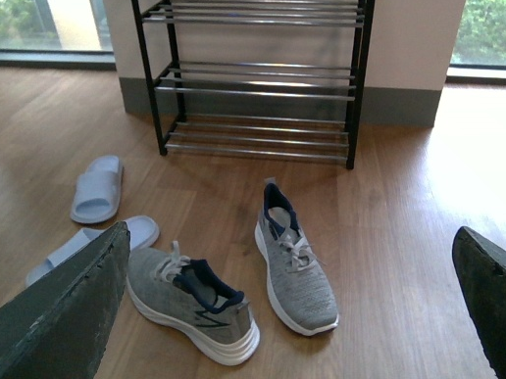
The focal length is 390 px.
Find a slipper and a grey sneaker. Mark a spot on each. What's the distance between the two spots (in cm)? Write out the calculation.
Slipper: at (97, 195), depth ≈ 83.1 cm
Grey sneaker: at (302, 300), depth ≈ 60.0 cm
Difference in the image plane ≈ 43.3 cm
Depth difference = 83.1 - 60.0 = 23.1 cm
Distance = sqrt(difference in the image plane^2 + depth difference^2) = sqrt(43.3^2 + 23.1^2) = 49.1 cm
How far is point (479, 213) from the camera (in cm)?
83.5
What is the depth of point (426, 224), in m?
0.811
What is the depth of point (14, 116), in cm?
122.6
